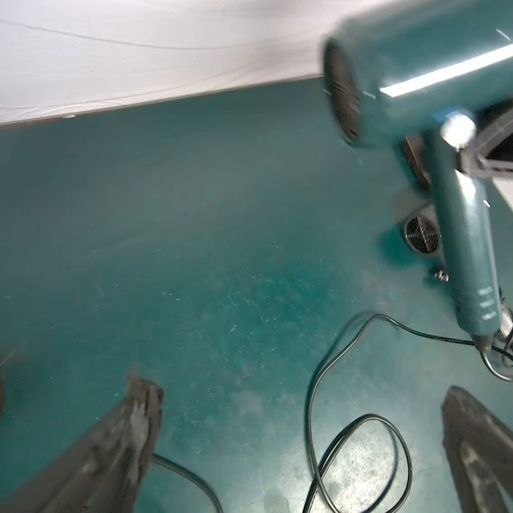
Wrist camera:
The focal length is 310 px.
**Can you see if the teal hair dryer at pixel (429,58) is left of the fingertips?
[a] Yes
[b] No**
[b]

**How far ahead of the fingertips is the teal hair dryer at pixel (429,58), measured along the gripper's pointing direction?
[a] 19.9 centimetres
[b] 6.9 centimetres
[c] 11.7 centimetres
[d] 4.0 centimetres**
[c]

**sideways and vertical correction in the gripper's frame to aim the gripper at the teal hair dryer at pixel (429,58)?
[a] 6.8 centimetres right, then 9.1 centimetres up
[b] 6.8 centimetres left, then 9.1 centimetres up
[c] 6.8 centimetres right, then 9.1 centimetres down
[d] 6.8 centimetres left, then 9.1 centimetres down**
[a]

